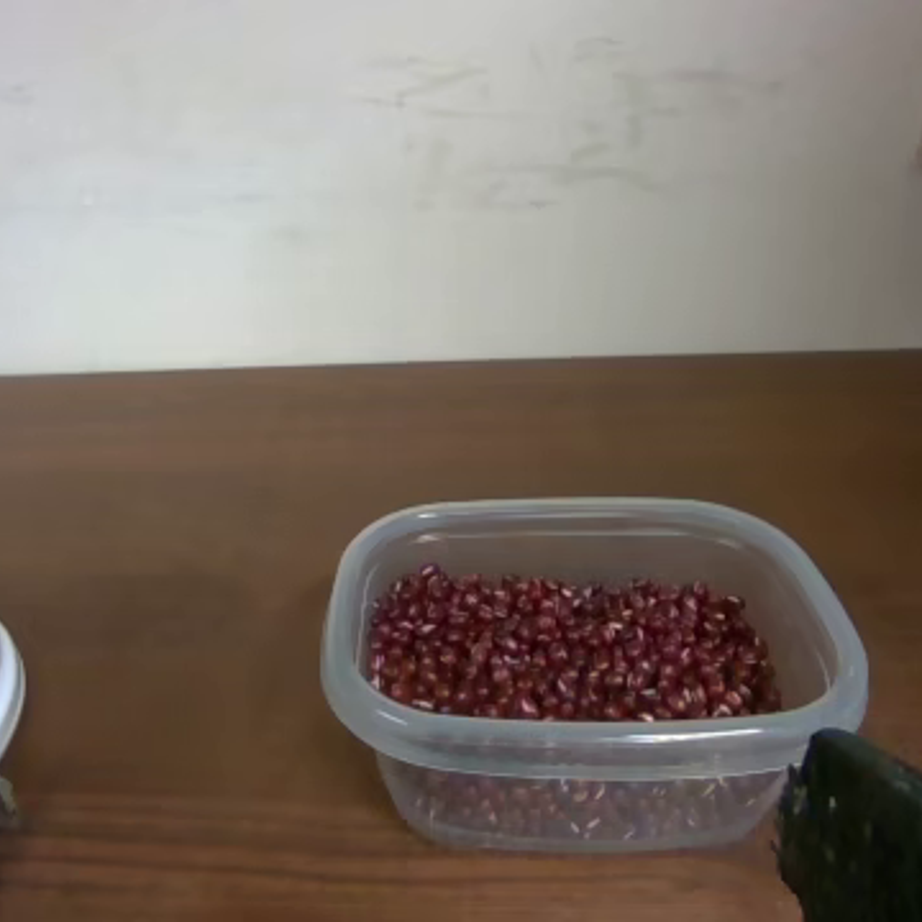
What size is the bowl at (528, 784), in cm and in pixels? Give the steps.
Physical span ≈ 15.5 cm
Edge pixels: (321, 676), (866, 676)
Span in pixels = 866 − 321 = 545 px
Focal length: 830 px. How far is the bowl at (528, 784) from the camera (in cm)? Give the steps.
Distance from the camera = focal length × physical span / span in pixels = 830 × 15.5 / 545 = 23.6 cm
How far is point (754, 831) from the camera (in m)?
0.272
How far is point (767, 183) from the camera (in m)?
0.555
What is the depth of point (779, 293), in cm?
59.2
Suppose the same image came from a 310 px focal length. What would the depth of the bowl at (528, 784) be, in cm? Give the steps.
Distance from the camera = focal length × physical span / span in pixels = 310 × 15.5 / 545 = 8.8 cm
